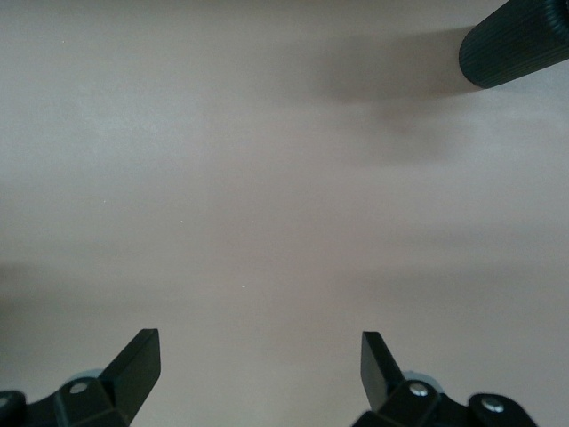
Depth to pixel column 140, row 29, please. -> 52.9 cm
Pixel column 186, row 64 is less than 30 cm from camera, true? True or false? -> false
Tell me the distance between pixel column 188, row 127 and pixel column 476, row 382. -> 66.0 cm
